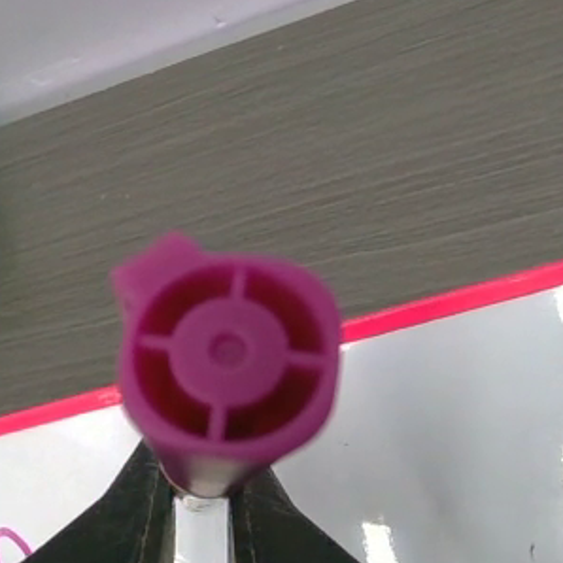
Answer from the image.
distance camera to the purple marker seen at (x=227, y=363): 5.4 centimetres
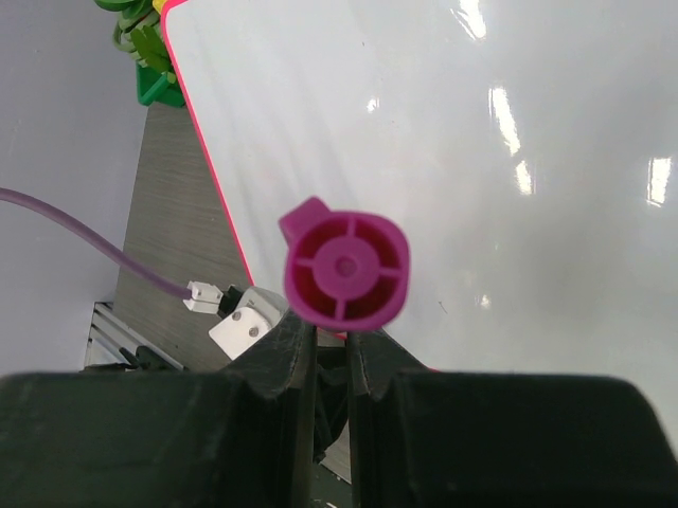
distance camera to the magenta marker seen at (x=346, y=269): 7.0 centimetres
